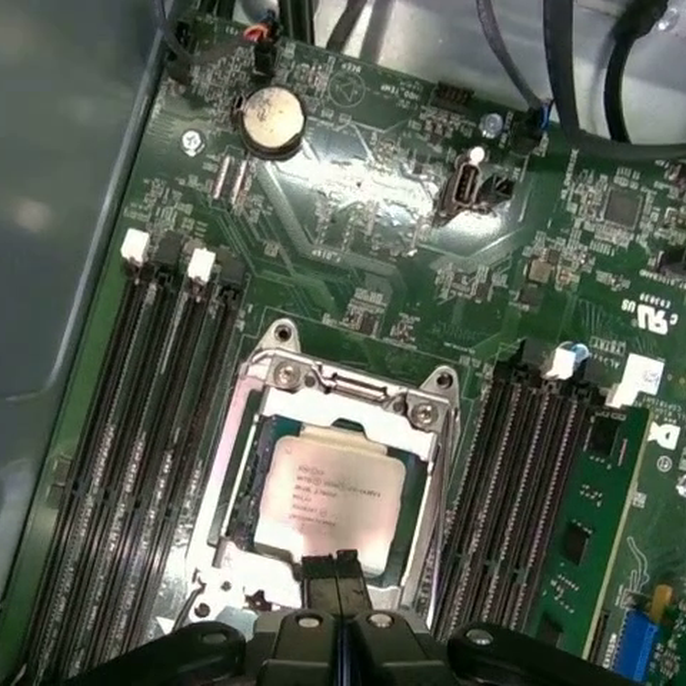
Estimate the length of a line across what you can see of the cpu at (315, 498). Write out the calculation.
Physical size ≈ 4.4 cm
Opposite edges: (263, 486), (398, 519)
Apparent size = √((398 - 263)² + (519 - 486)²) = 139 px
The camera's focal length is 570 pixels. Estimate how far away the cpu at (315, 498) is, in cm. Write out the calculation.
Depth = focal length · physical size / apparent size = 570 · 4.4 / 139 = 18.0 cm
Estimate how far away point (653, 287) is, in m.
0.194
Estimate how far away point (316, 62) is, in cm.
19.0
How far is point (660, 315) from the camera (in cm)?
19.4
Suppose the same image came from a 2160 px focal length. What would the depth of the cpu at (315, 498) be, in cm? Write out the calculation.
Depth = focal length · physical size / apparent size = 2160 · 4.4 / 139 = 68.4 cm
